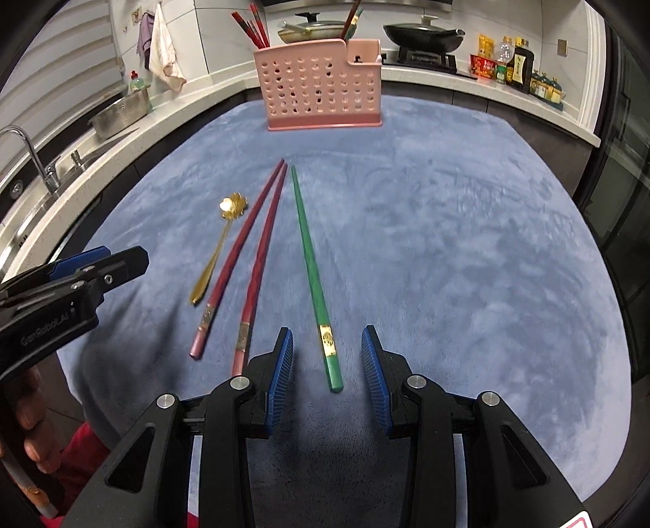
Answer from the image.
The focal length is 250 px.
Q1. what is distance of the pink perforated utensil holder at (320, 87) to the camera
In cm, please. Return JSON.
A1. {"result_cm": 29.0}

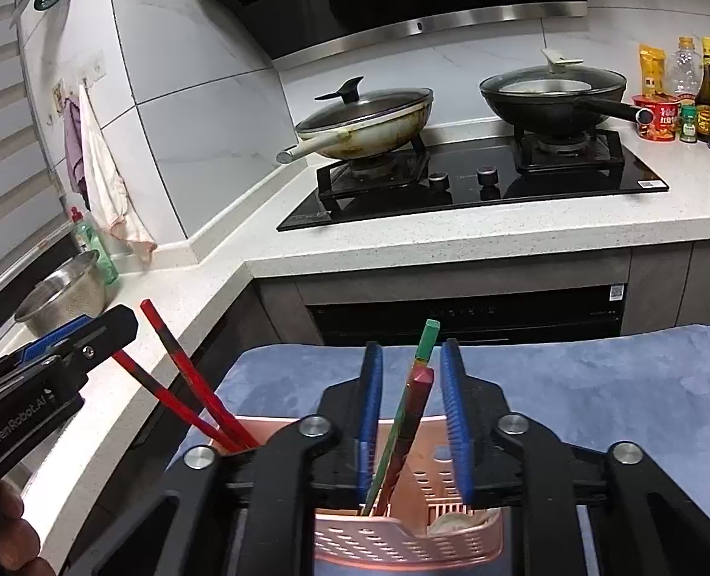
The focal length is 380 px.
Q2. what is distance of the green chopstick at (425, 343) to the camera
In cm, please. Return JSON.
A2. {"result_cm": 18.0}

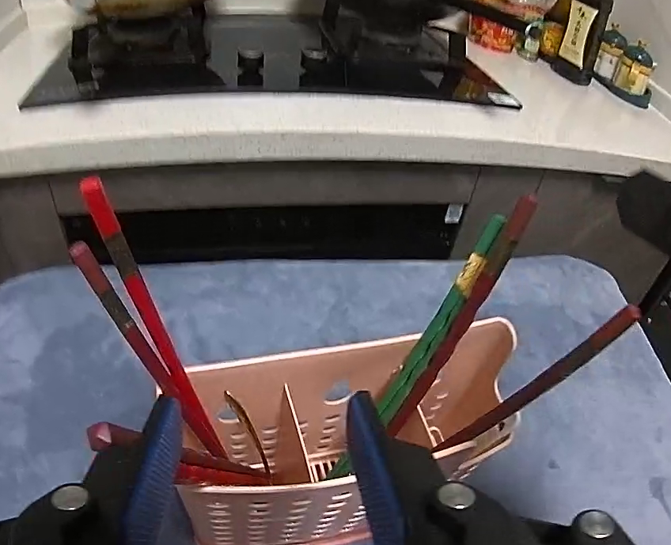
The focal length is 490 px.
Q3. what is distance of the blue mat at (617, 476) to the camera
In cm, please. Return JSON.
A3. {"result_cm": 35.1}

